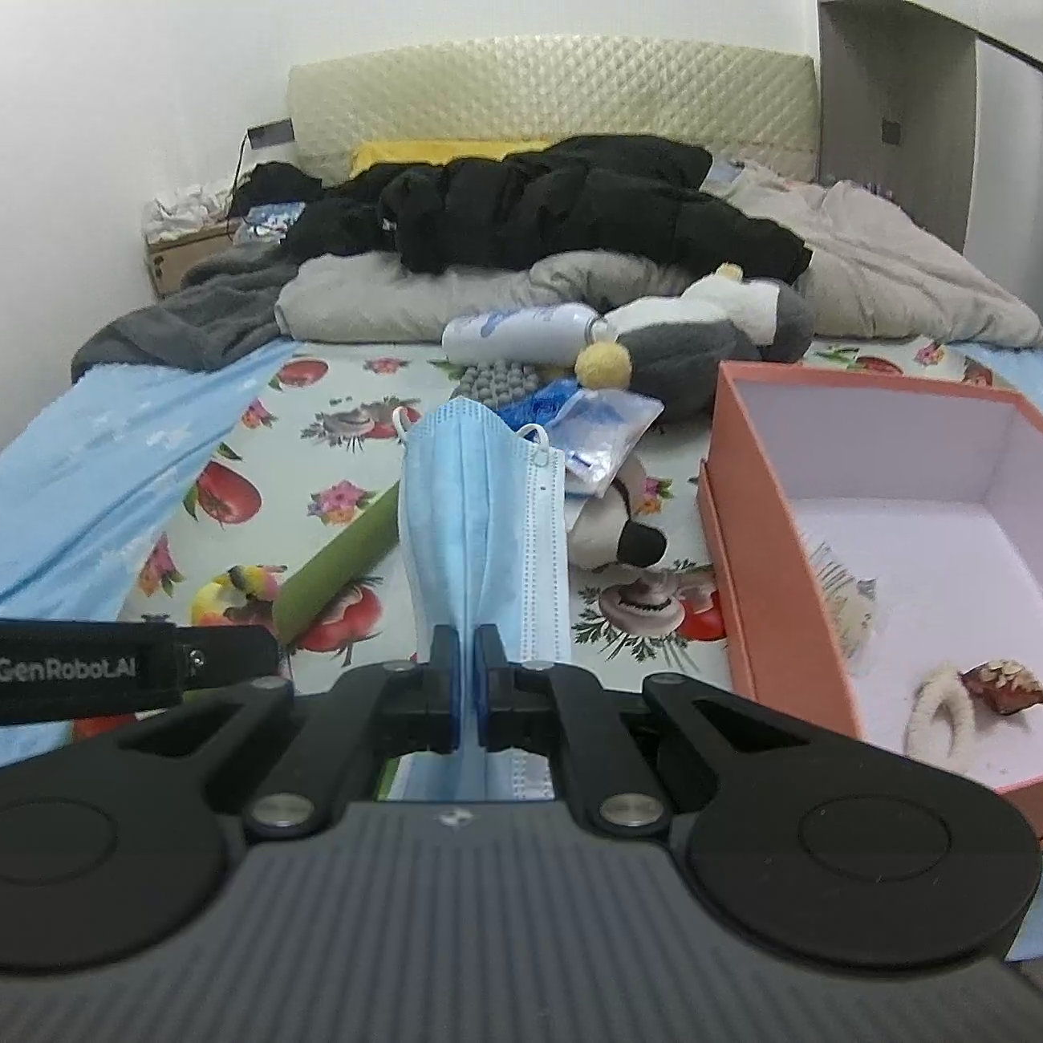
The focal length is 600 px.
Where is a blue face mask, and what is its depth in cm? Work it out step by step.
Pixel: (483, 529)
Endpoints: (411, 598), (569, 605)
Span in pixels = √((569 − 411)² + (605 − 598)²) = 158 px
Real span ≈ 4.6 cm
Depth = focal length × real span / span in pixels = 600 × 4.6 / 158 = 17.5 cm
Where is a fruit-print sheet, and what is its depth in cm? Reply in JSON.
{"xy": [337, 434], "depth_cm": 59.7}
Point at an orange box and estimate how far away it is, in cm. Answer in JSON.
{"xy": [754, 563], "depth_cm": 30.8}
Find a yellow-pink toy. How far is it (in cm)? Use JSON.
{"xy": [232, 597], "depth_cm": 19.0}
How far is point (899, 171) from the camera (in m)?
1.54
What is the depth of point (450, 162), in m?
0.79
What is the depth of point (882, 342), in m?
0.69
